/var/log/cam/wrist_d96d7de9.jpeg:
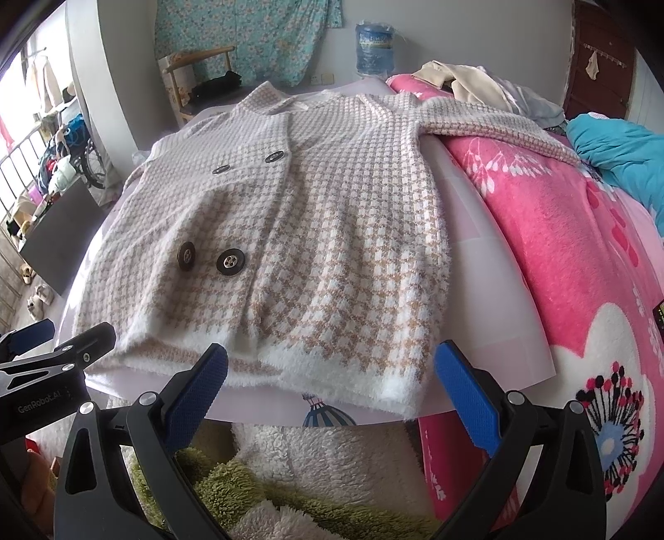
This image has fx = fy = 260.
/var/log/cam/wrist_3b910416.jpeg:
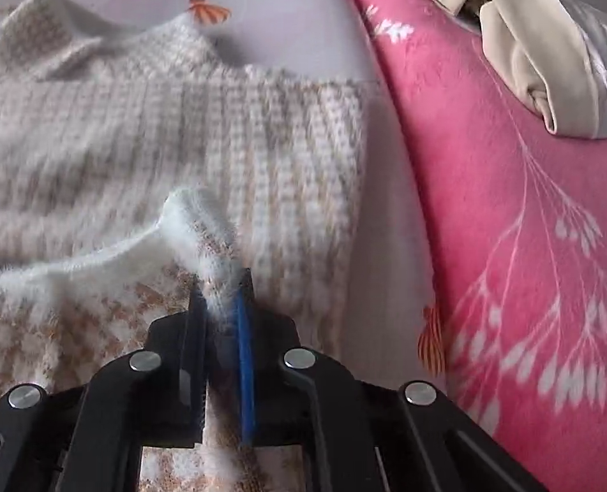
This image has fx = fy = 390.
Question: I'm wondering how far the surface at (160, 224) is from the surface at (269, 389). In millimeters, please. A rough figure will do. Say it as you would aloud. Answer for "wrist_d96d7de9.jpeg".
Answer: two hundred thirty-one millimetres

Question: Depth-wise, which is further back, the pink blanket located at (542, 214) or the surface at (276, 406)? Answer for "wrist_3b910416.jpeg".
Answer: the pink blanket located at (542, 214)

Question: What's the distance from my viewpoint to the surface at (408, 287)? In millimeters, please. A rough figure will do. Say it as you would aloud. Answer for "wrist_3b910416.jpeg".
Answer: two hundred eleven millimetres

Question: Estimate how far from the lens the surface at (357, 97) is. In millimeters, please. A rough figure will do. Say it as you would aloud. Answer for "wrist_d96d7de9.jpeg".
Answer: four hundred fifty-four millimetres

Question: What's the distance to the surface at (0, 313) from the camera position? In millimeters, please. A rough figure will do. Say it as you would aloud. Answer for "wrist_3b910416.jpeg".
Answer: one hundred thirty millimetres

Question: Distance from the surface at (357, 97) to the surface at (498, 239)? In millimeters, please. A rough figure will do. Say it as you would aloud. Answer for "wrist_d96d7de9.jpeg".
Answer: four hundred thirty-six millimetres

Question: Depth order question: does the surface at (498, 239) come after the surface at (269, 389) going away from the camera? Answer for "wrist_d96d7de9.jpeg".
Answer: yes

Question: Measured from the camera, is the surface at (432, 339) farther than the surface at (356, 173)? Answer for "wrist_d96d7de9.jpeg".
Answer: no

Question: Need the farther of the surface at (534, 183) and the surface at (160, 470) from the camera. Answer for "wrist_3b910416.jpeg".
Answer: the surface at (534, 183)

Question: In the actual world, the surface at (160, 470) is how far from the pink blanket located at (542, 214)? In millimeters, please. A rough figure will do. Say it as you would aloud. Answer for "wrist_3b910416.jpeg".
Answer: two hundred sixty-two millimetres

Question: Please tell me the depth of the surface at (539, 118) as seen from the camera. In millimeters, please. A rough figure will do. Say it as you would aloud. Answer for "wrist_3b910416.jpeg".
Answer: three hundred eleven millimetres

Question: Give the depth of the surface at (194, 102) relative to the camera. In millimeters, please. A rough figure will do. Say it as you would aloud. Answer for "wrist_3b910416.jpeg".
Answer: two hundred thirty-eight millimetres

